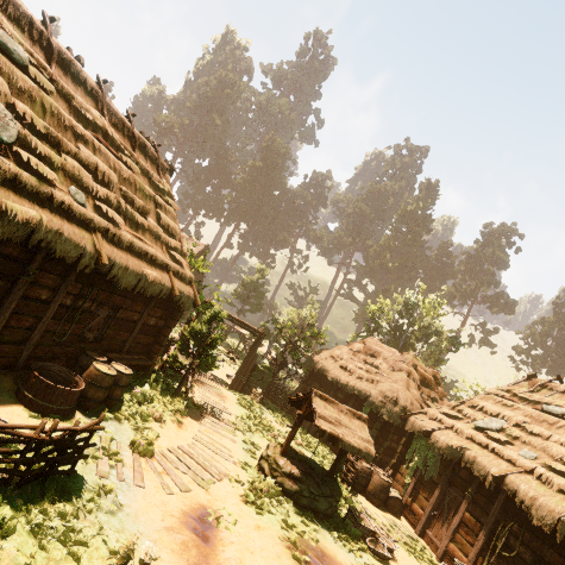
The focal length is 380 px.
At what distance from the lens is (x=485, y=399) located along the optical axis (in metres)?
17.8

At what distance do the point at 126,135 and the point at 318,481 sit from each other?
1303 cm

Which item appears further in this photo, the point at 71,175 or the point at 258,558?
the point at 71,175

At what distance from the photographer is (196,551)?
6513mm

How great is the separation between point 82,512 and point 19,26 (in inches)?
415

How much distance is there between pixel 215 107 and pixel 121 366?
6232 centimetres

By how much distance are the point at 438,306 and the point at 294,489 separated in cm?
2778

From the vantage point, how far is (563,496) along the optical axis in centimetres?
1076

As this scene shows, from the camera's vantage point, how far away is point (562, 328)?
190ft

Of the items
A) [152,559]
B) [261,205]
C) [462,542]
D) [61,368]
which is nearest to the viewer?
[152,559]

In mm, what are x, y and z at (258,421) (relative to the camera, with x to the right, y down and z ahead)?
(-1101, 6014, 16361)

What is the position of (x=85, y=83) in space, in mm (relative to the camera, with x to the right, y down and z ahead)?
(-5898, -5907, 10843)

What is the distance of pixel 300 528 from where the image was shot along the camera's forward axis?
30.4 feet

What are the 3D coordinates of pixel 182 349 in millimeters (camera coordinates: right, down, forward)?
(-3733, 2452, 13701)

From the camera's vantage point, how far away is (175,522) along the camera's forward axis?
6.91 meters

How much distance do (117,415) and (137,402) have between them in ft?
5.28

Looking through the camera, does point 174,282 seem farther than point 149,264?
Yes

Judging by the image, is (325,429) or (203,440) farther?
(203,440)

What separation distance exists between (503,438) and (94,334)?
14.0 meters

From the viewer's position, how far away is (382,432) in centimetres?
1840

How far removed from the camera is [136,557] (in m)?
5.57

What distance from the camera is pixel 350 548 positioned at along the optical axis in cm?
986

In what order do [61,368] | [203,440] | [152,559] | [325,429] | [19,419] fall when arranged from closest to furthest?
[152,559] < [19,419] < [61,368] < [325,429] < [203,440]
